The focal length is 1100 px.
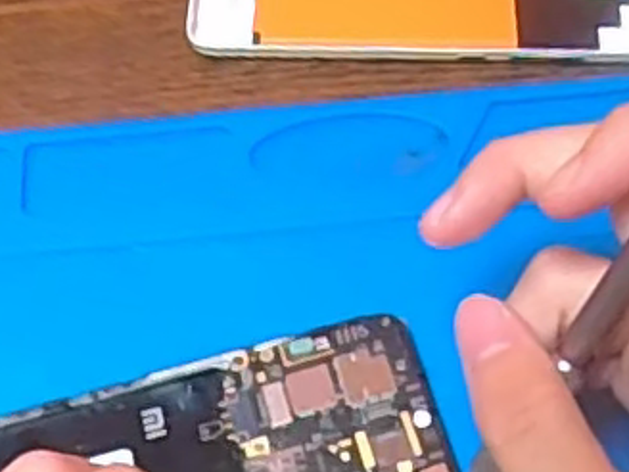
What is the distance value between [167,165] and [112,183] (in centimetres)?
1.7

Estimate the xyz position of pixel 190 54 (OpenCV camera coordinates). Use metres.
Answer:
(-0.038, -0.056, 0.343)

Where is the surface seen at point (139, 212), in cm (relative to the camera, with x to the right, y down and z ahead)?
(-5.0, -0.7, 31.4)

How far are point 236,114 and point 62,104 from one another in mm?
54

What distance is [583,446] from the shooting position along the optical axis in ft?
0.63

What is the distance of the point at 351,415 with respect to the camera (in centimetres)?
27.1

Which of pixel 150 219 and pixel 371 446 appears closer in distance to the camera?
pixel 371 446

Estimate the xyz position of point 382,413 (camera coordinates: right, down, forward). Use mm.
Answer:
(17, 44, 271)

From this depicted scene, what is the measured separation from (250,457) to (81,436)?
0.04m

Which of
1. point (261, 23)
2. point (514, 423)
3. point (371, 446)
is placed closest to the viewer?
point (514, 423)

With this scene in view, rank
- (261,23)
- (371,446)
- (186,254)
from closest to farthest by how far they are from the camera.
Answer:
(371,446)
(186,254)
(261,23)

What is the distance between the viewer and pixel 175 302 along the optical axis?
0.31 meters

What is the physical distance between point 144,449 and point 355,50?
141 millimetres

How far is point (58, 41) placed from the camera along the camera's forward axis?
34.8 cm

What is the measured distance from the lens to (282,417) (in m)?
0.27

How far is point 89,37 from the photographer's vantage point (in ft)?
1.15

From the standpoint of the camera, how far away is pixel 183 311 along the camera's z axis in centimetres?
30.6

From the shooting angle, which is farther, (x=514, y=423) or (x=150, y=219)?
(x=150, y=219)

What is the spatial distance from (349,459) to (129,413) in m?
0.06

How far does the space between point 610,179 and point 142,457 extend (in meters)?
0.14

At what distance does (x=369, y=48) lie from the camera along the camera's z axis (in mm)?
342

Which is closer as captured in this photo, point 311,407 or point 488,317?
point 488,317

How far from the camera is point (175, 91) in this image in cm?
33.8
